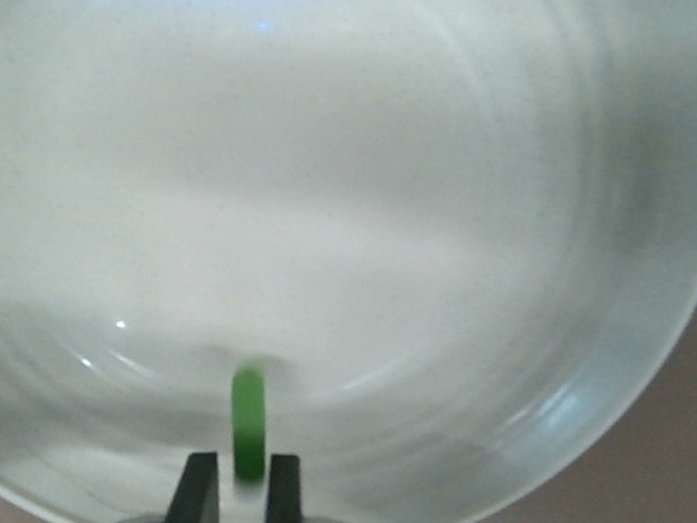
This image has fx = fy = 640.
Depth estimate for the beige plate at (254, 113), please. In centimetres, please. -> It's roughly 14.2 cm from the lens.
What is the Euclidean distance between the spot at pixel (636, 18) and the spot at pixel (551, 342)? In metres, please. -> About 0.077 m.
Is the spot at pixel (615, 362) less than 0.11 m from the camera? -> no
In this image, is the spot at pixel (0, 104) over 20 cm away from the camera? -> no
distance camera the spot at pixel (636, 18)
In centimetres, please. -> Roughly 12.6 cm from the viewpoint.
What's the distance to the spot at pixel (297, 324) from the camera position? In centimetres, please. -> Maybe 16.7 cm.
